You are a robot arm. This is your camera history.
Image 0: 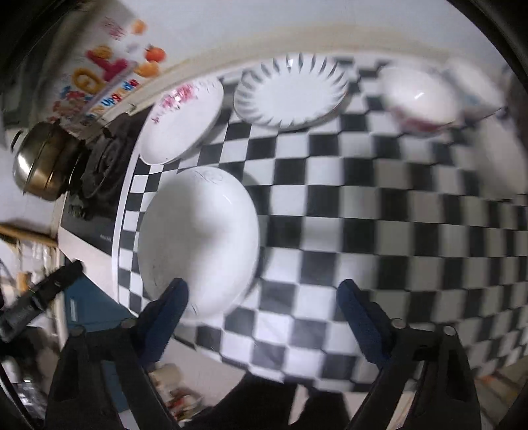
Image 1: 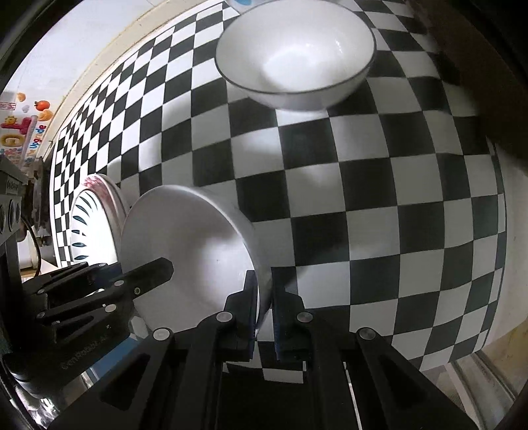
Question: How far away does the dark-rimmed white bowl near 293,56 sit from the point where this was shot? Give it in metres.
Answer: 0.136 meters

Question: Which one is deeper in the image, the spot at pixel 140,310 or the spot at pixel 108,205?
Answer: The spot at pixel 108,205

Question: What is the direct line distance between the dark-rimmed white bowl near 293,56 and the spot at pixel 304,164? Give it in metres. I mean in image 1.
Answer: 0.107 meters

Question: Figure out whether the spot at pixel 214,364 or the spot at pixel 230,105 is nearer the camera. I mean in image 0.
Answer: The spot at pixel 230,105

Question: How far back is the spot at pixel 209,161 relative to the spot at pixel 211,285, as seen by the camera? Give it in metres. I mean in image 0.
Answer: 0.046 meters

